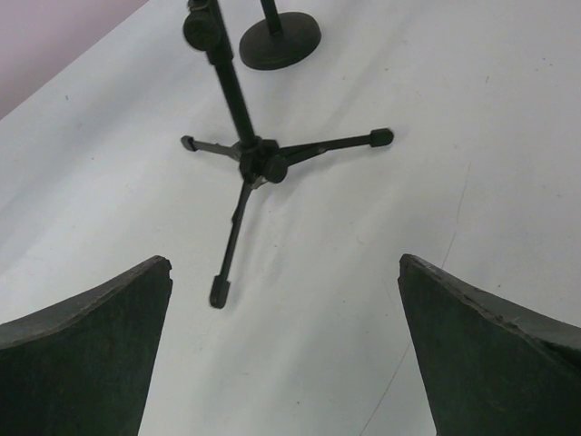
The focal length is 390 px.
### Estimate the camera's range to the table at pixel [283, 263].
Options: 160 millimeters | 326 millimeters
326 millimeters

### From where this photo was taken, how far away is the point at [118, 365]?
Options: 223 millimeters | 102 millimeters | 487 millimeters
102 millimeters

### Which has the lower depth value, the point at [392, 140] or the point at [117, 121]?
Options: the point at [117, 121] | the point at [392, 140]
the point at [392, 140]

